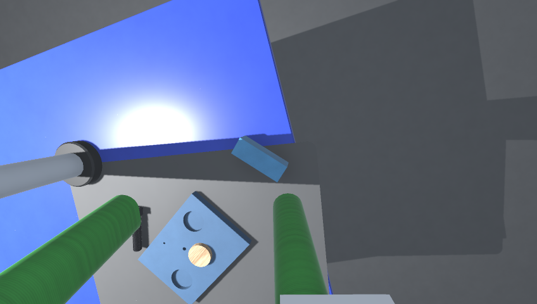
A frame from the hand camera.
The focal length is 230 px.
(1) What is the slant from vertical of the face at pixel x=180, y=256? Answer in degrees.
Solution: 90
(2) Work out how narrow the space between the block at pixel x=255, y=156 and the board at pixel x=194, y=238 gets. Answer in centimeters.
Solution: 11.5
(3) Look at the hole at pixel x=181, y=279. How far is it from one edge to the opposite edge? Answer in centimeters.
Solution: 4.5
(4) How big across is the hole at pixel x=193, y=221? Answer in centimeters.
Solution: 4.1
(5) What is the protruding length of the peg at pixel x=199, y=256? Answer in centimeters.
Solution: 0.9
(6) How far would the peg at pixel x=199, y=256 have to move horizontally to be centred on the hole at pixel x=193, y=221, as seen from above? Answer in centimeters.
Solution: 6.5
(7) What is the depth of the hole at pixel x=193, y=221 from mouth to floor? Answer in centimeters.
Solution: 0.7
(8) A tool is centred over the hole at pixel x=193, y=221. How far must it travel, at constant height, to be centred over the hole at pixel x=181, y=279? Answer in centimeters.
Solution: 12.9
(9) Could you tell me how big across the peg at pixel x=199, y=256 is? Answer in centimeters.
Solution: 4.4
